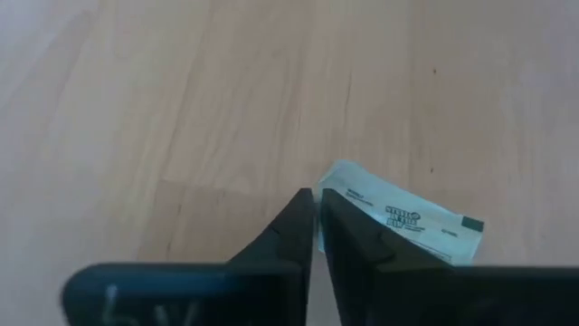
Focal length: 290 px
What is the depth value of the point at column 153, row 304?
3.4 centimetres.

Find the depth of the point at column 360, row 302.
7.0 centimetres.

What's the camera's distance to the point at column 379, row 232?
7.3 centimetres.

